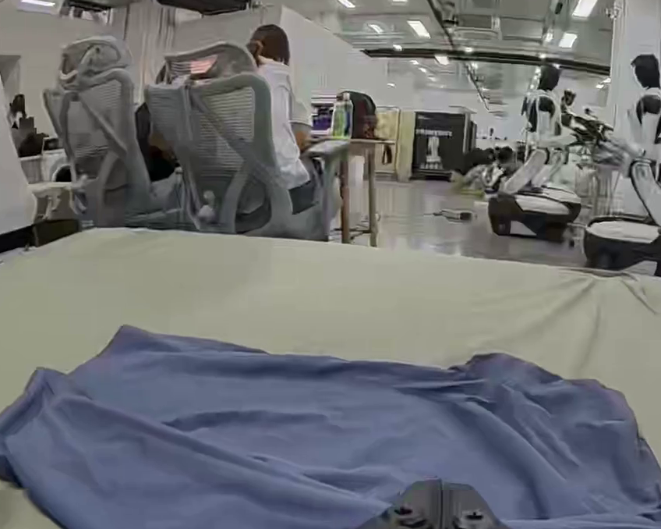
Find out if point [383, 420] is farther than 97 centimetres from the camera
Reply YES or NO. NO
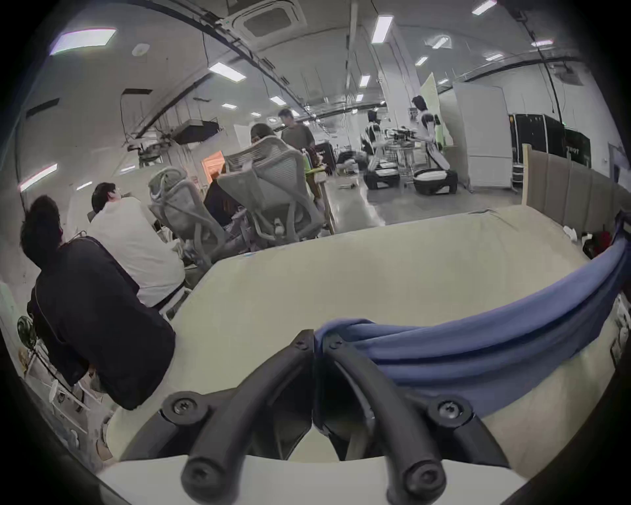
Find out if point [313, 184] is farther than 60 centimetres from the camera
Reply YES or NO. YES
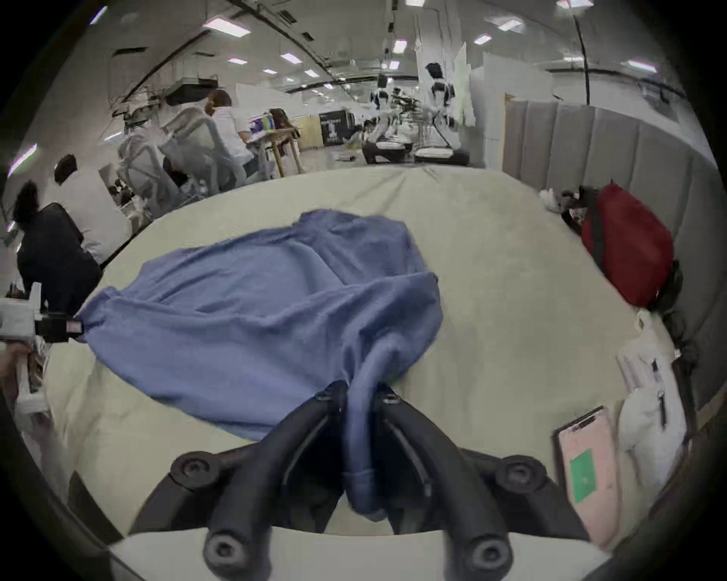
Find out if point [301, 261] is farther than 40 centimetres from the camera
Reply YES or NO. NO
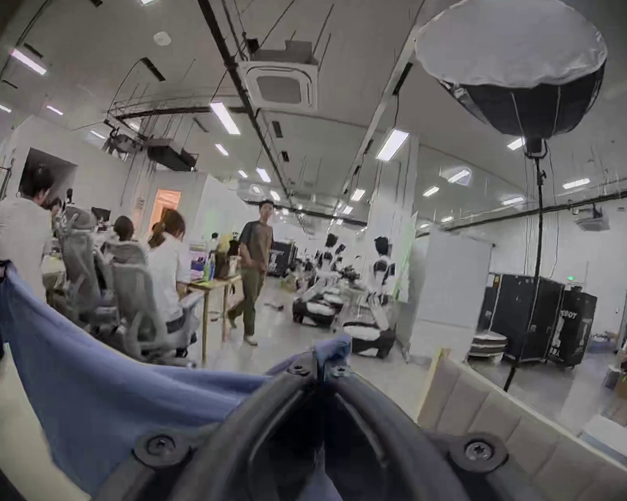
Find out if point [240, 344] is farther than 600 centimetres from the camera
Reply YES or NO. NO
